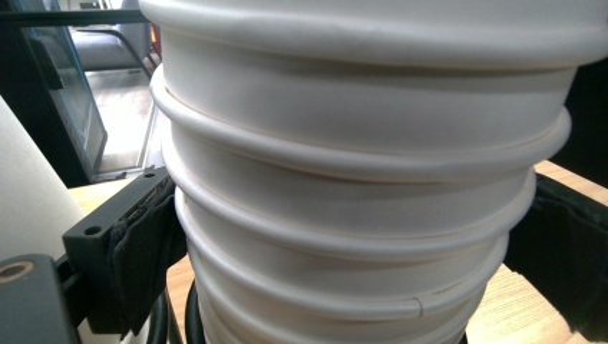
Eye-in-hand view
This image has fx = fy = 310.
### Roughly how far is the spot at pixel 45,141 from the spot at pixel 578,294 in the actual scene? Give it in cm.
about 153.2 centimetres

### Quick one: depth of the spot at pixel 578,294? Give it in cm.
about 6.9 centimetres

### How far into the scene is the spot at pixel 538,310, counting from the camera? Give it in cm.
about 25.5 centimetres

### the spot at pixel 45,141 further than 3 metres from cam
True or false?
false

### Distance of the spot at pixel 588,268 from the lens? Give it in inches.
about 2.6 inches

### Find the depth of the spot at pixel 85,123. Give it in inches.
about 60.1 inches

